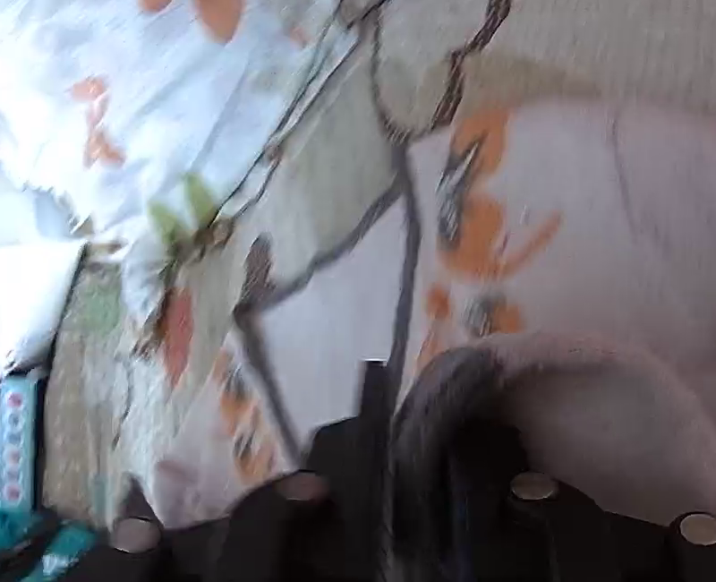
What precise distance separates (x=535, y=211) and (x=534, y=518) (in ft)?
0.330

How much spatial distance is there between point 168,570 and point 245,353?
0.861 ft

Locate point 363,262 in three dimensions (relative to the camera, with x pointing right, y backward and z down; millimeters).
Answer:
(2, -236, -12)

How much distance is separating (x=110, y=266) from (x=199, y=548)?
74.9 centimetres

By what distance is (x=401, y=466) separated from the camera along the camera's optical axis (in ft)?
0.315

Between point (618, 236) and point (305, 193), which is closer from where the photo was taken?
point (618, 236)

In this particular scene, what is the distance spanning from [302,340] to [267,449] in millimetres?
69

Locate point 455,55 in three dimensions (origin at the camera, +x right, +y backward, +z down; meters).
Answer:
(0.040, -0.216, -0.100)

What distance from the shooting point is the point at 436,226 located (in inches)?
7.69

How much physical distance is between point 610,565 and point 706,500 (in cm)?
3.8

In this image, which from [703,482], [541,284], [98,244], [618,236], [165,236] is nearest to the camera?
[703,482]

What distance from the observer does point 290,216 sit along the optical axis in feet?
1.065

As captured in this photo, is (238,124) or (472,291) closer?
(472,291)

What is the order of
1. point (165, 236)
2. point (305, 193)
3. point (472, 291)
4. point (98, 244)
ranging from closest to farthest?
point (472, 291), point (305, 193), point (165, 236), point (98, 244)

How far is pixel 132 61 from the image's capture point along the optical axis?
310 millimetres

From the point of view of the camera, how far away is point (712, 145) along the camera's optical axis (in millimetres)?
100

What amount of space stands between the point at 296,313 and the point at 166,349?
0.246 meters

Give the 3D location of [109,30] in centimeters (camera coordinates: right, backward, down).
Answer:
(-16.2, -29.7, -16.0)

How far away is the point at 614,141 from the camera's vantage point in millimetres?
125

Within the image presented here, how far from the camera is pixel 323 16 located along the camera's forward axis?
294mm

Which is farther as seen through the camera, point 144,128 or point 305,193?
point 144,128

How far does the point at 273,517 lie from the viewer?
7.7cm

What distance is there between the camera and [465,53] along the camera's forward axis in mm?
210
